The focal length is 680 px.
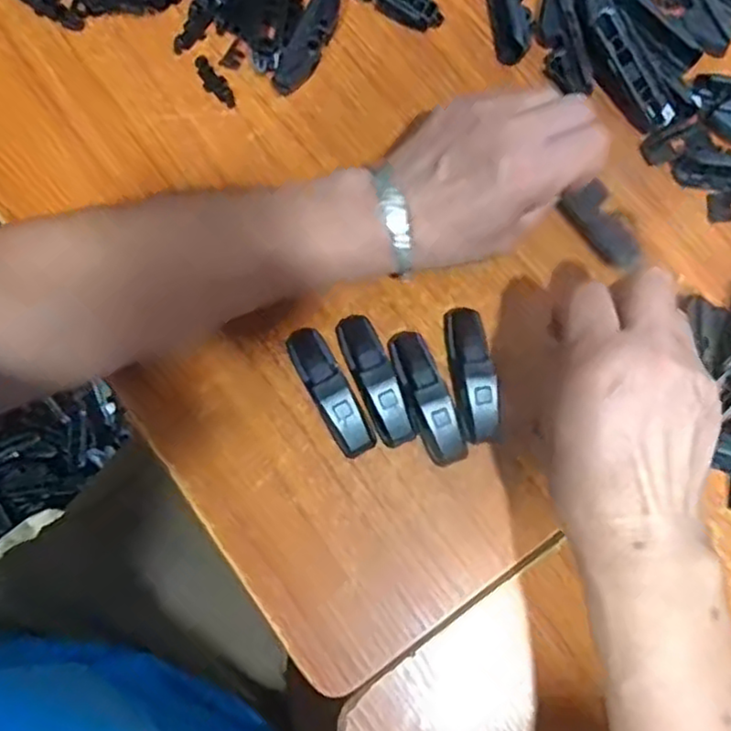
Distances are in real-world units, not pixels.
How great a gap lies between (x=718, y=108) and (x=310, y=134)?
0.244 metres

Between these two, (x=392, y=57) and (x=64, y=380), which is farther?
(x=392, y=57)

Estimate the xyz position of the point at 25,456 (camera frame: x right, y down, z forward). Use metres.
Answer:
(-0.432, 0.115, 0.865)

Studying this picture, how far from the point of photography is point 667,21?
42.5cm

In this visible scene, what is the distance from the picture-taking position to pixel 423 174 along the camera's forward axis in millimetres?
346

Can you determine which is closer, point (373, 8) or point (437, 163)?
point (437, 163)

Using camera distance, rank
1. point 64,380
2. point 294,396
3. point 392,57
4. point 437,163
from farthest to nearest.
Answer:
1. point 392,57
2. point 294,396
3. point 437,163
4. point 64,380

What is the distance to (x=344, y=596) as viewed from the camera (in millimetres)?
356

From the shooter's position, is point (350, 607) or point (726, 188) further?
point (726, 188)

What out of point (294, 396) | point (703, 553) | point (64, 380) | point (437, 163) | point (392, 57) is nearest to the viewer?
point (703, 553)

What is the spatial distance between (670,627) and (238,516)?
217mm

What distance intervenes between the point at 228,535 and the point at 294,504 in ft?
0.126

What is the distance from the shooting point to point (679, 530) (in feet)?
0.888

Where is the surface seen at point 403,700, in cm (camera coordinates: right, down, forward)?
(1.9, 17.3, 34.6)

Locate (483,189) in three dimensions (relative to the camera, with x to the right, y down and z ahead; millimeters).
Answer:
(57, -85, 329)

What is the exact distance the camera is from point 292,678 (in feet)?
1.524

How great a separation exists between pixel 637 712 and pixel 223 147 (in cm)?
36.3

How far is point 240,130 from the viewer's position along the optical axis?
0.417m

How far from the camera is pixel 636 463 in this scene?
0.275m

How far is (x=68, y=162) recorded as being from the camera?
417 mm

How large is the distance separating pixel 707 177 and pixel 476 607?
0.284 m

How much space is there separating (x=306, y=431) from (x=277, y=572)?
7.7cm

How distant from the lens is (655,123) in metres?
0.410
